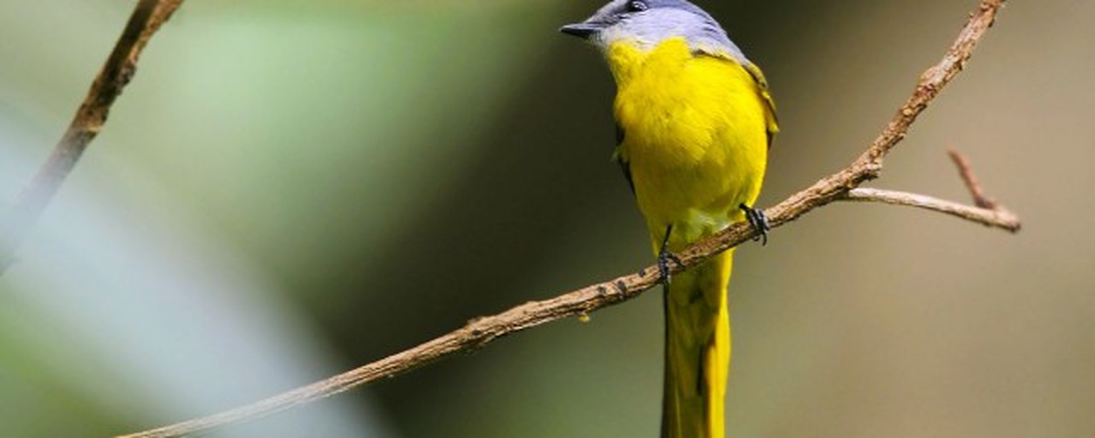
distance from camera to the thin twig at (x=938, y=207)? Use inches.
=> 17
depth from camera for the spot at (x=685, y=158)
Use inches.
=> 22
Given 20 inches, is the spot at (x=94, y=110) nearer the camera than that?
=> Yes
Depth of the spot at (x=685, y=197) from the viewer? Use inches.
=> 22
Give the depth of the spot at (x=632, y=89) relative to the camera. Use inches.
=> 23
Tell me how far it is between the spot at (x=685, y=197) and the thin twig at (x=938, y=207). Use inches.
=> 6
